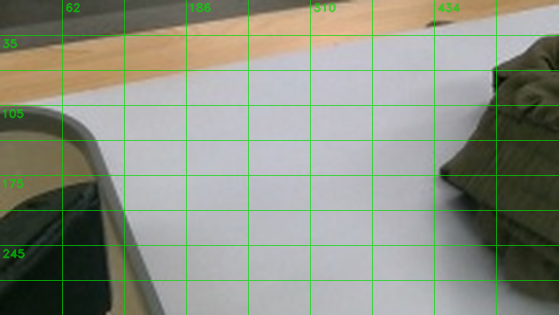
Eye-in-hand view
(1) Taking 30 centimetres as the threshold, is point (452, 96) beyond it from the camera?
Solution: yes
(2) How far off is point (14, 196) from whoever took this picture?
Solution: roughly 28.1 centimetres
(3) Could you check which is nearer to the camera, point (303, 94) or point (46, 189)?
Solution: point (46, 189)
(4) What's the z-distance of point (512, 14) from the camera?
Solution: roughly 57.6 centimetres
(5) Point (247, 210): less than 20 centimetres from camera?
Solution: no
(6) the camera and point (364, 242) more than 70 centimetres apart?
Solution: no
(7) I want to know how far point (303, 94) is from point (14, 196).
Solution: roughly 22.6 centimetres
